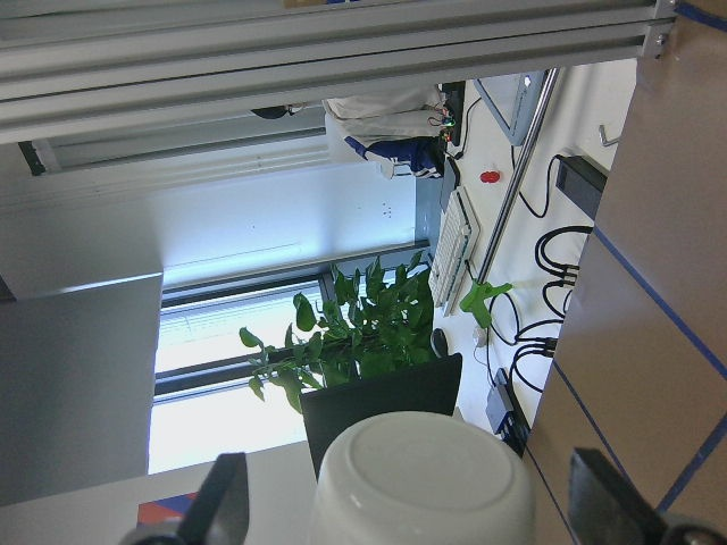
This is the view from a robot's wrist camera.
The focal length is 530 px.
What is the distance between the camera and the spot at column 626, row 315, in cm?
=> About 57.8 centimeters.
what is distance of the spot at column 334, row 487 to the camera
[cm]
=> 12.8 centimeters from the camera.
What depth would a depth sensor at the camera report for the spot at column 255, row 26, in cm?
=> Approximately 36.8 centimeters.
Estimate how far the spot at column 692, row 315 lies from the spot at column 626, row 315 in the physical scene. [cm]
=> Just about 9.9 centimeters.
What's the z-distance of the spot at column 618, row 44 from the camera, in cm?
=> The spot at column 618, row 44 sits about 43.3 centimeters away.
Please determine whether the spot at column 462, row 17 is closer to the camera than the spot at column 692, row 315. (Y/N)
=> Y
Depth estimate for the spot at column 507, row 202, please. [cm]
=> Looks like 85.5 centimeters.
